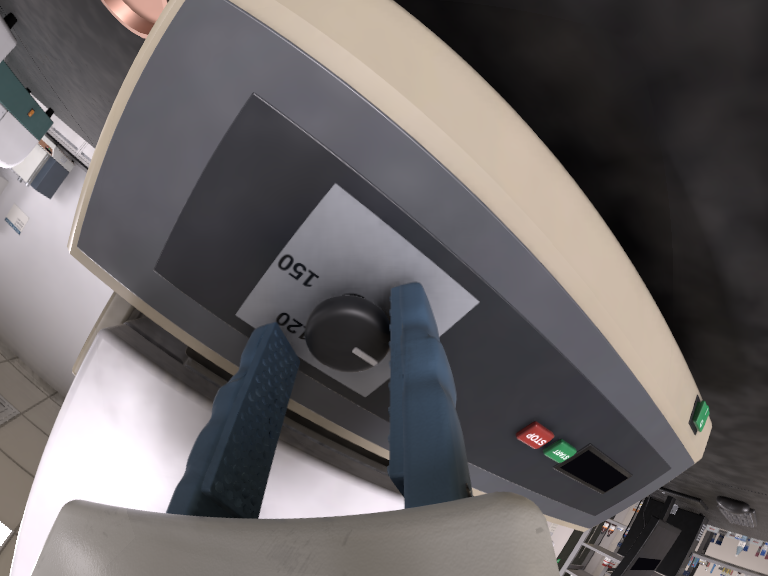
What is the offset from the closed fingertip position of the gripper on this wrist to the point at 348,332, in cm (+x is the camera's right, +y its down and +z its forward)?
(-1.8, 0.7, -1.0)

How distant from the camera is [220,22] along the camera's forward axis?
0.306ft

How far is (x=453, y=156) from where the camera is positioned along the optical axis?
0.120 m

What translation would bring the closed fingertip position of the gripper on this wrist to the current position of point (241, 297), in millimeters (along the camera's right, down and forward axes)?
(-65, -5, 11)

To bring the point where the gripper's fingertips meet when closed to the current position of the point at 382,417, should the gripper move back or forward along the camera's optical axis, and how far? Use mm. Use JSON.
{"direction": "forward", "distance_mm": 47}

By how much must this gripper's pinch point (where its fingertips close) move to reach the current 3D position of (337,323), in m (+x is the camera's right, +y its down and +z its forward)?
(-0.021, 0.003, -0.011)

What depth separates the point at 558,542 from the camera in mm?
5055

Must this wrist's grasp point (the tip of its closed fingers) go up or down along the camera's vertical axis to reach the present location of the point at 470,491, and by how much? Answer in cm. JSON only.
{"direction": "down", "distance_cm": 3.4}

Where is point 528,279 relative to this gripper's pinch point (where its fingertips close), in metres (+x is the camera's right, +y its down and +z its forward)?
(0.053, -0.012, 0.006)

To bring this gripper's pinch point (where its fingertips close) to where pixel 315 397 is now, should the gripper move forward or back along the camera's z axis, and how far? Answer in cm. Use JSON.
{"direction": "forward", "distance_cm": 4.1}

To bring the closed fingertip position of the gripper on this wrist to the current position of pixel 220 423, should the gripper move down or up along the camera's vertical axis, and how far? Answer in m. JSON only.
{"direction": "down", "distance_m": 0.031}

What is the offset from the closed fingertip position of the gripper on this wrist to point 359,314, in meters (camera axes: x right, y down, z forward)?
(-0.014, 0.000, -0.013)

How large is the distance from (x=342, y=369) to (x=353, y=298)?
0.096 ft

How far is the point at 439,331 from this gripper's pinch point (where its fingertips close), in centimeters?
2.7

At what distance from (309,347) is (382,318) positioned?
2.9cm

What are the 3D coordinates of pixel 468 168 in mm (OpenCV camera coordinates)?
(30, -42, 122)

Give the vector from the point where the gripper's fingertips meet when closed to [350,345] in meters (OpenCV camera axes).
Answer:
(-0.017, 0.012, -0.007)

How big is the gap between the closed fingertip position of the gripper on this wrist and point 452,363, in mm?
46

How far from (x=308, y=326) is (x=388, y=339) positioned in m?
0.029

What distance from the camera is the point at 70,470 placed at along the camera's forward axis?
134 mm
